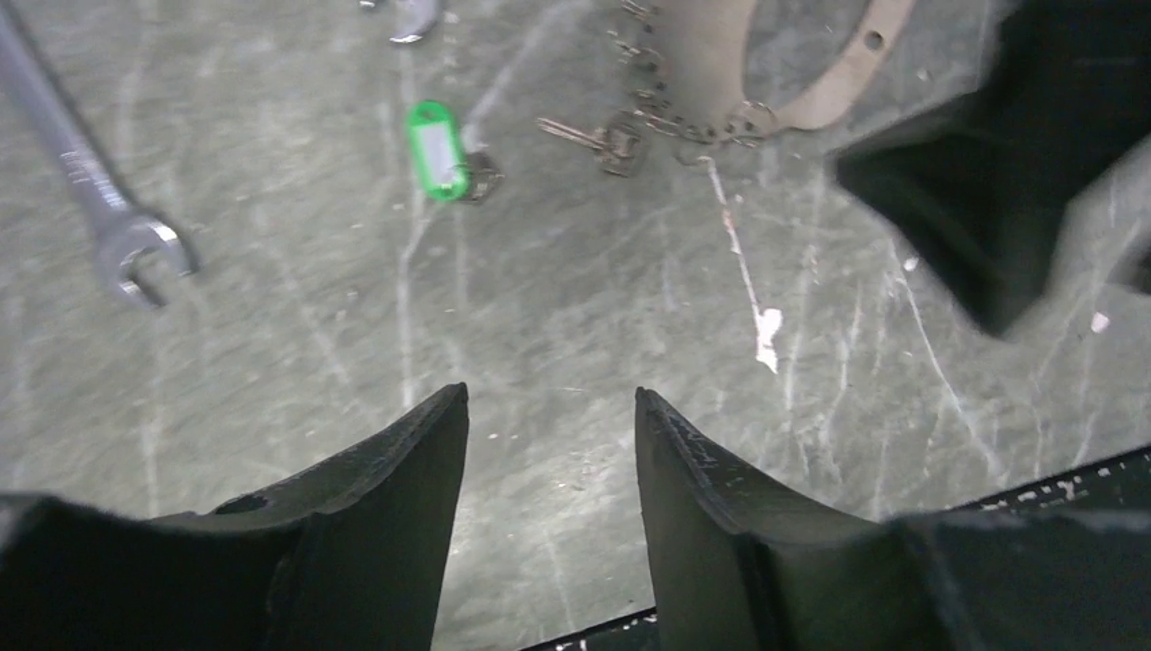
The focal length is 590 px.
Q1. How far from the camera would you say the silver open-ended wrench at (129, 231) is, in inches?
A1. 11.3 inches

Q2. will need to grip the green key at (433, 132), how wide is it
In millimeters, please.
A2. 25 millimeters

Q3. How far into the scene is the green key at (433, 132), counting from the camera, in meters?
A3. 0.285 meters

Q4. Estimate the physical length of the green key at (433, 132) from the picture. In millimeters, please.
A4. 49 millimeters

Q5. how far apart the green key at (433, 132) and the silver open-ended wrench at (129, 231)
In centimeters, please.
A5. 15.8 centimeters

